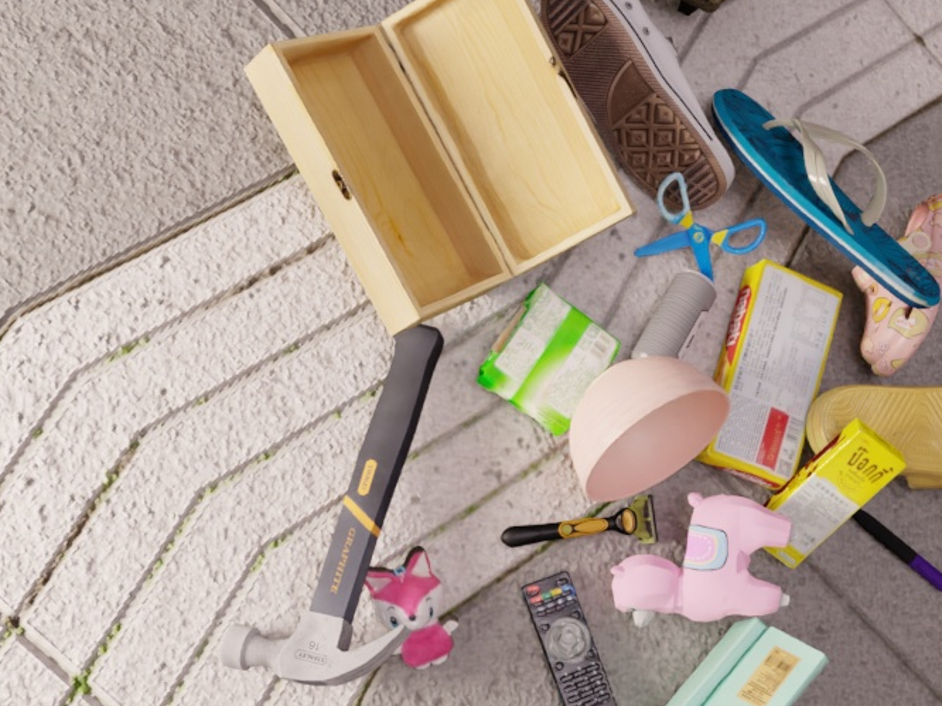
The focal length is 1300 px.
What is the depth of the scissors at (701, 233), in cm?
120.6
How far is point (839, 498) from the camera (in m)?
1.171
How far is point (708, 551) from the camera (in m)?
1.111
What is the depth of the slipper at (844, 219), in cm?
119.7
